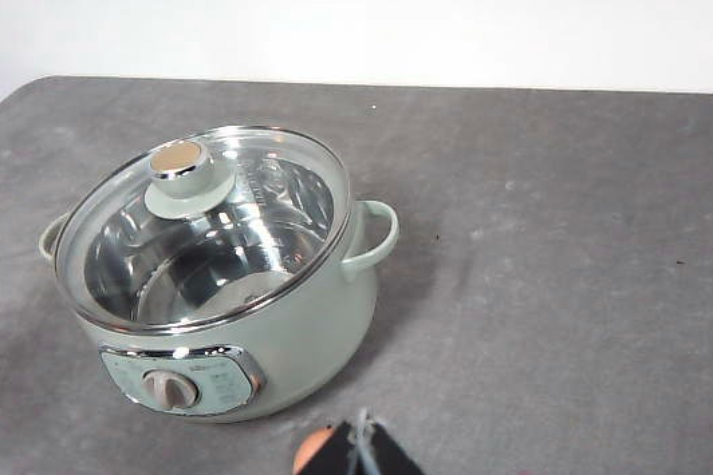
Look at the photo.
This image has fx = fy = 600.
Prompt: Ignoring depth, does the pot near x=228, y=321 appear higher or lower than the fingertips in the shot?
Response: In the shot, the pot near x=228, y=321 appears higher than the fingertips.

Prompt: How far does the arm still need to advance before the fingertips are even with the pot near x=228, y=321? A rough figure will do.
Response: I'd say 26cm.

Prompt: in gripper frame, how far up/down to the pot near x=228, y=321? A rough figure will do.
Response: It's 7cm down.

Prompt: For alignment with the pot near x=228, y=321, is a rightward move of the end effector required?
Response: no

